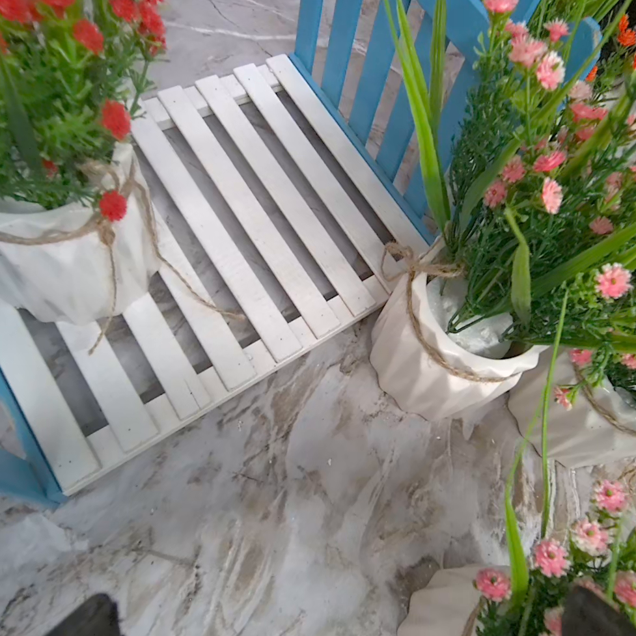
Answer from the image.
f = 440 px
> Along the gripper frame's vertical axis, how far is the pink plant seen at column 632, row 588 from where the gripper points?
2.5 centimetres down
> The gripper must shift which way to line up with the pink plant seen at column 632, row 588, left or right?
right
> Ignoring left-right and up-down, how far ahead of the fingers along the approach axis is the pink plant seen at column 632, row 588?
2.4 centimetres
